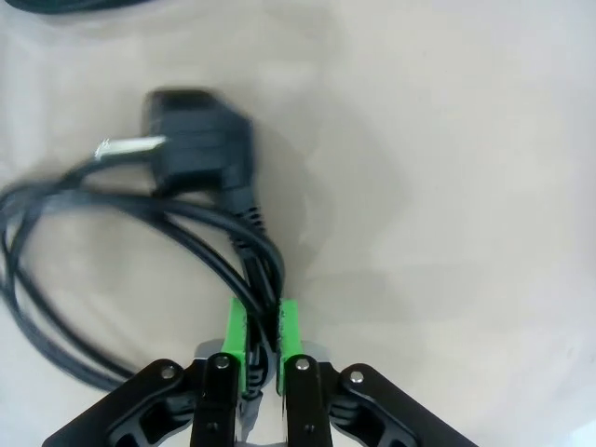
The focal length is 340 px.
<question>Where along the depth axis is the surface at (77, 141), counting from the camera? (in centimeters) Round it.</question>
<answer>13 centimeters</answer>
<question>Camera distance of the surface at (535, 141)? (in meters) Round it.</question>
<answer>0.13 meters</answer>
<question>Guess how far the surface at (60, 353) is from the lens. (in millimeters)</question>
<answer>170 millimeters</answer>
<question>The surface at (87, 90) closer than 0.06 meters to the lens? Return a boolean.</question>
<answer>false</answer>
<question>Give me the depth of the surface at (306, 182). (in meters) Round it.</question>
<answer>0.14 meters</answer>
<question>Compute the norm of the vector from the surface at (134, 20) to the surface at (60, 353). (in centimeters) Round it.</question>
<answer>20 centimeters</answer>
